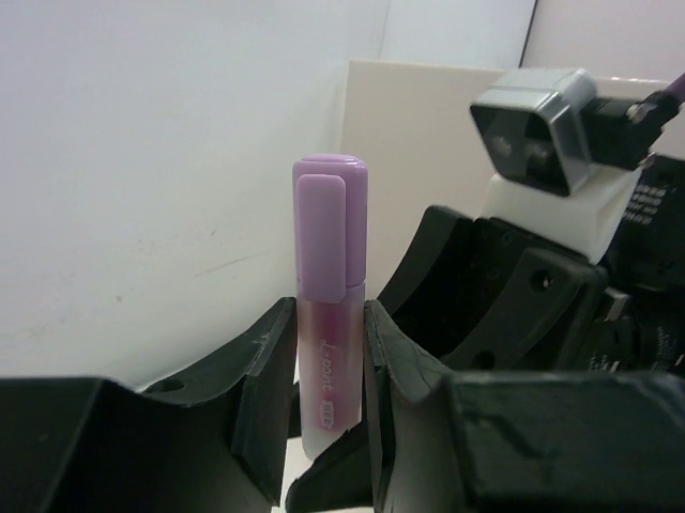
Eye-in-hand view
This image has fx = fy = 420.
In this image, the depth of the lilac plastic marker pen @ (329, 182) is roughly 11.5 cm.
A grasp on the lilac plastic marker pen @ (329, 182) requires a jaw opening of about 2.0 cm.
